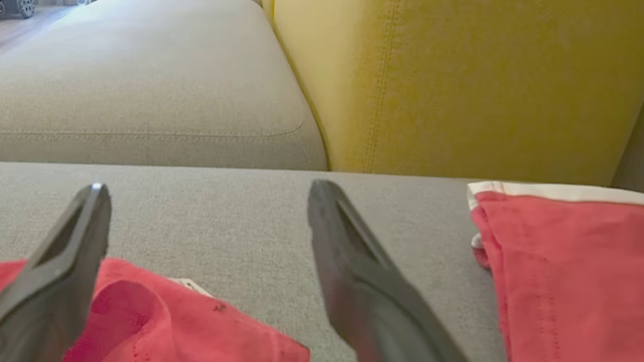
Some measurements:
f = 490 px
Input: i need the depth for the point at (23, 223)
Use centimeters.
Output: 29.2 cm
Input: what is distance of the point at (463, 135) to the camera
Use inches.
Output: 22.6 in
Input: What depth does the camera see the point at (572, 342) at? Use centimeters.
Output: 22.5 cm
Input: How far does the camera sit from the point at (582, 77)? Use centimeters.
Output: 56.3 cm
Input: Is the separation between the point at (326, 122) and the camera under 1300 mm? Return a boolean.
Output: True
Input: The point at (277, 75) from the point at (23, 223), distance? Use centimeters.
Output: 54.6 cm
